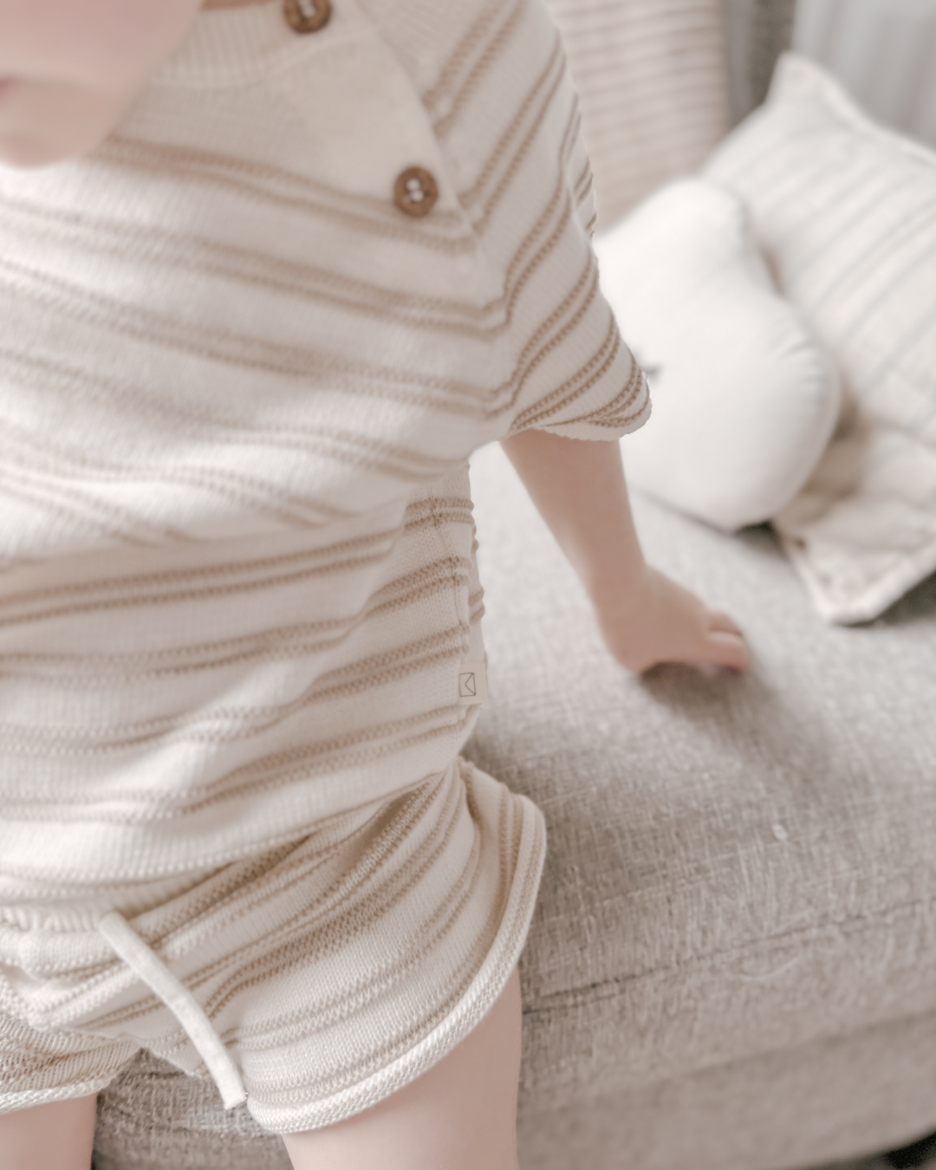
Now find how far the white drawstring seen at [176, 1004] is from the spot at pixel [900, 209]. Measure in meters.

Straight line: 0.58 meters.

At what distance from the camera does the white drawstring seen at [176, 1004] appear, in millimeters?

514 millimeters from the camera.

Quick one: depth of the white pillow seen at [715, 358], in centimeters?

Approximately 76 centimeters.

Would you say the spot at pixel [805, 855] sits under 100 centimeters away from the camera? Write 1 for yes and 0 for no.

1

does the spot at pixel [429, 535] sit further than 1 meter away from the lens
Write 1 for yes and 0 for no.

0

